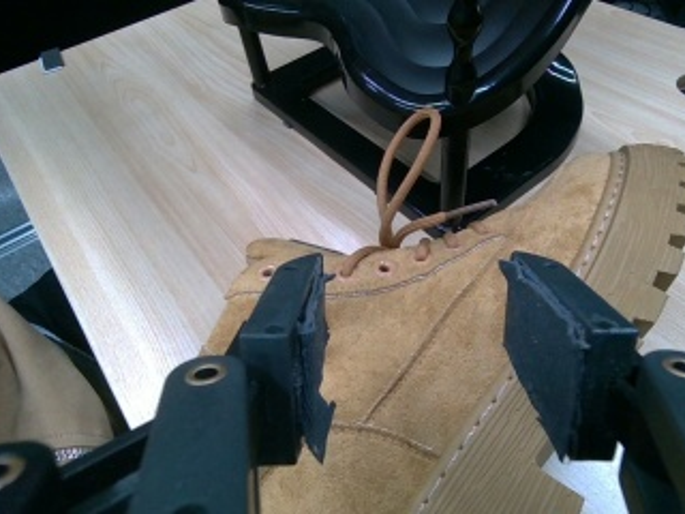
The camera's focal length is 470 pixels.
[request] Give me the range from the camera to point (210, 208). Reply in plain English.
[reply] The depth is 0.367 metres.
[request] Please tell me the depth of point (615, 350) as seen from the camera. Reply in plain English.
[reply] It's 0.067 metres away.
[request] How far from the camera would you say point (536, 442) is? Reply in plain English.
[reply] Estimated at 0.143 metres.
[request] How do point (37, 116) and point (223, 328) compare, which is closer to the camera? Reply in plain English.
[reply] Point (223, 328) is nearer the lens.
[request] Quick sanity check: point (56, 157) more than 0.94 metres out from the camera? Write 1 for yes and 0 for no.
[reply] 0
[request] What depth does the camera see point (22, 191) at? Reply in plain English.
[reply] The camera is 0.411 metres from point (22, 191).
